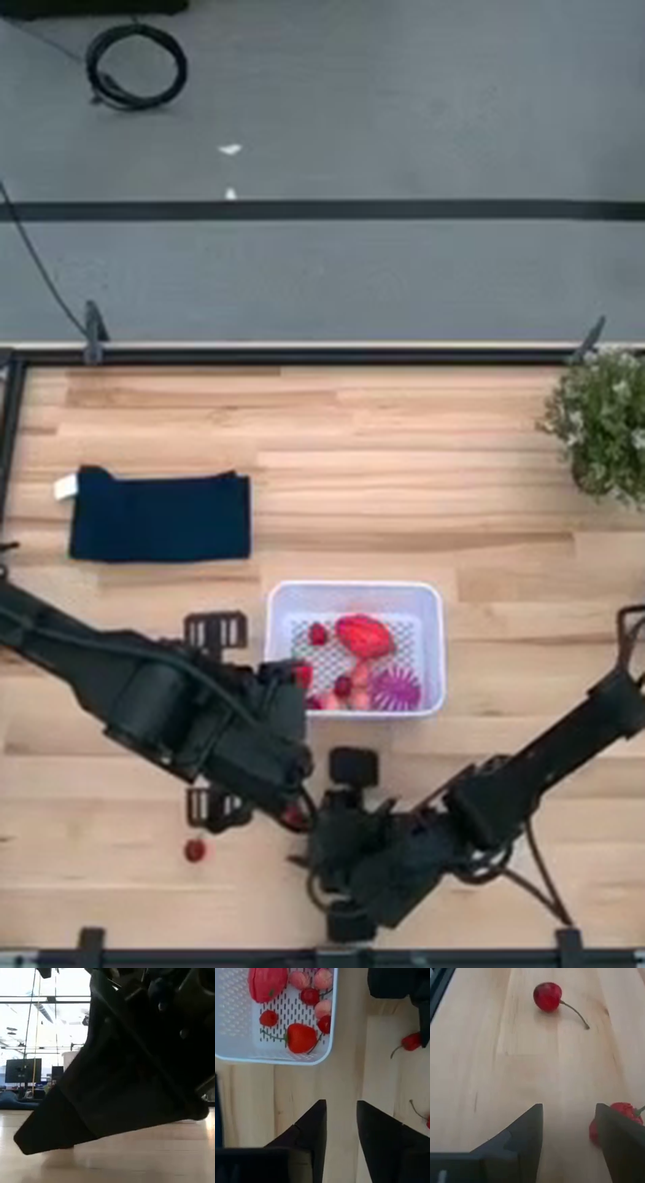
to point at the thin stem located at x=574, y=1010 how must the gripper move in left right and up down
=> 0.7 centimetres right / 5.0 centimetres up
How far is the thin stem located at x=574, y=1010 in front of your fingers, counting only the direction they point?
=> 8.1 centimetres
